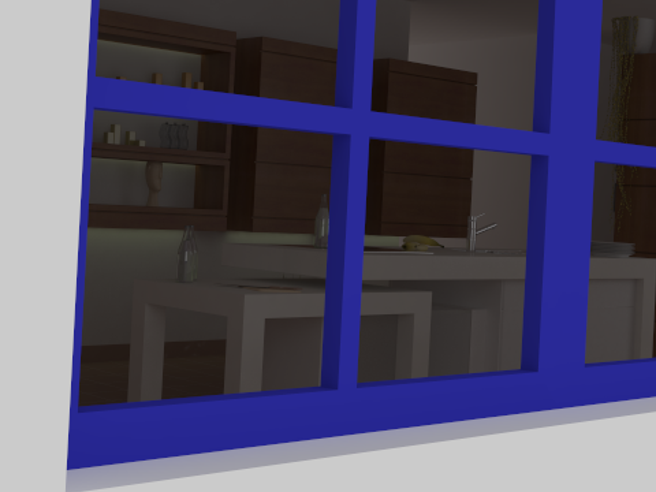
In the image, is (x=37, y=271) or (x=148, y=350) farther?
(x=148, y=350)

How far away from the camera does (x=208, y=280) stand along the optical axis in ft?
16.7

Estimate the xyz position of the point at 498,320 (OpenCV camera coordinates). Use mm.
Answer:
(767, 334, 5467)

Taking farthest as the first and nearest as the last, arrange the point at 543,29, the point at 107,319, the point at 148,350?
the point at 107,319
the point at 148,350
the point at 543,29

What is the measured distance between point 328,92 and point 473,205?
3093mm

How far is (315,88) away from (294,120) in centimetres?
635

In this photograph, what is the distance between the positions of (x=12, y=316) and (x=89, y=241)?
6108 mm

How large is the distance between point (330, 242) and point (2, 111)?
0.52 metres

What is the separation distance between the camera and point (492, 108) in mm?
10360

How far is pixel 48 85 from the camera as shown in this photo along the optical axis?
1.09 meters

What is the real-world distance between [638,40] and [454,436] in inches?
244

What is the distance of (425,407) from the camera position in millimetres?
1565

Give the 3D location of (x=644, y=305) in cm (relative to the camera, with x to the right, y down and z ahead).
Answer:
(160, 30, 613)

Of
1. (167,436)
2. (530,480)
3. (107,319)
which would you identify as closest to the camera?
(167,436)

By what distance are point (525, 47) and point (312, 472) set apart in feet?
30.0

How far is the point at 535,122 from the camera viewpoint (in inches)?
67.9

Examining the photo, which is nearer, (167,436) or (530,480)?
(167,436)

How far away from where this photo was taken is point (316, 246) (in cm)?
519

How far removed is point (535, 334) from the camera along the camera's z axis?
1.72m

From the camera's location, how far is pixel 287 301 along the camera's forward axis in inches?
181

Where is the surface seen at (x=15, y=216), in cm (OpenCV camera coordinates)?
(-28, -3, 107)

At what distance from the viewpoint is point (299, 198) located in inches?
301
